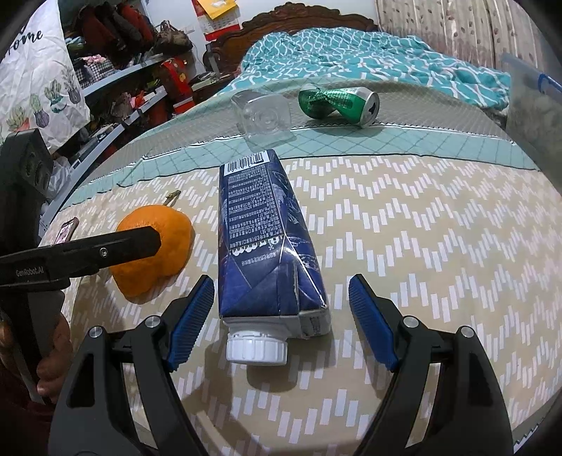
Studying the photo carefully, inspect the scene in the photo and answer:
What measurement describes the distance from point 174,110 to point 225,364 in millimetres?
2235

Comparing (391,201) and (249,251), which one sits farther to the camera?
(391,201)

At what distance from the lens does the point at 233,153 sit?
27.5 cm

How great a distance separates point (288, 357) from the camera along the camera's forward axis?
10.6 cm

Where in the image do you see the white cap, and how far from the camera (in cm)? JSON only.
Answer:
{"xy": [256, 349], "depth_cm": 8.0}

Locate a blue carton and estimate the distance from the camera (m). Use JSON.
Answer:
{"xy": [263, 239], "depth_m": 0.099}

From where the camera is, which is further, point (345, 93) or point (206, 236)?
point (345, 93)

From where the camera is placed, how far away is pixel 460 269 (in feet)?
0.362

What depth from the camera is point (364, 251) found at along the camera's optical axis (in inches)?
5.53

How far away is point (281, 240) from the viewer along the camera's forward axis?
96 millimetres

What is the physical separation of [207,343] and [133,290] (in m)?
0.082

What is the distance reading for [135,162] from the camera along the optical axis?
0.377 metres

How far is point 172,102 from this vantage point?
166.7 centimetres

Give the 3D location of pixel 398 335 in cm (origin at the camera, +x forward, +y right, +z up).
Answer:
(6.4, 4.3, -4.0)

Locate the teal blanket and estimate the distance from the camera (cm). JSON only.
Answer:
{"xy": [369, 60], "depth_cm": 71.1}

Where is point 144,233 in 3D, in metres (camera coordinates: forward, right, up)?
(0.114, -0.084, -0.005)

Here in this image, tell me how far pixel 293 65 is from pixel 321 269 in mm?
1168

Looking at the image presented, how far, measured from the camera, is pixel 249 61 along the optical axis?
1.425 m

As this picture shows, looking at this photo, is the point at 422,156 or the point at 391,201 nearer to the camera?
the point at 391,201

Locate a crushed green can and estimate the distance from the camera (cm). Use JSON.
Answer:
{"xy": [339, 104], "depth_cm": 23.6}

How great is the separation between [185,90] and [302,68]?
1406 mm
